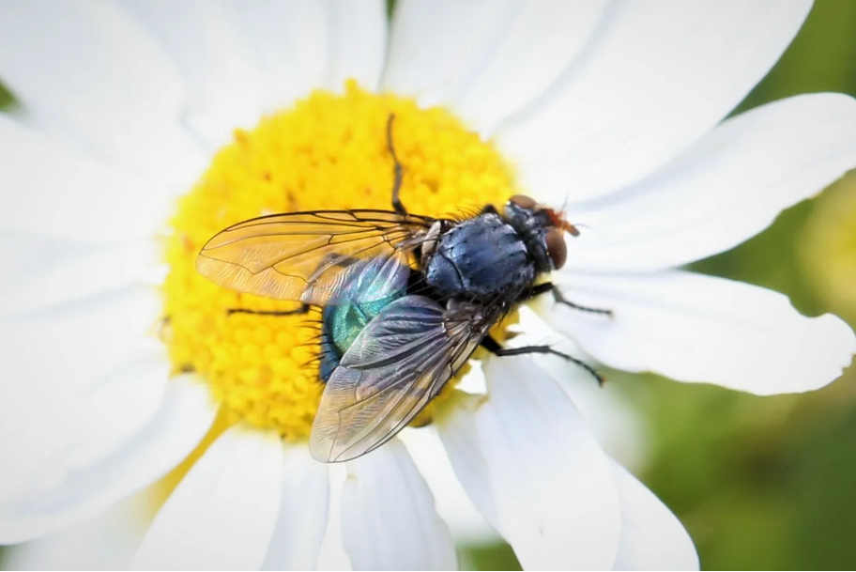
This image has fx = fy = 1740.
Q1. At what distance from the camera does the fly appear, in centimeters? No need to be exact. Digits only.
A1. 6

Q2. How far is the yellow flower center from where the picture was taken, in centimeters? No need to be exact. Digits only.
A2. 6

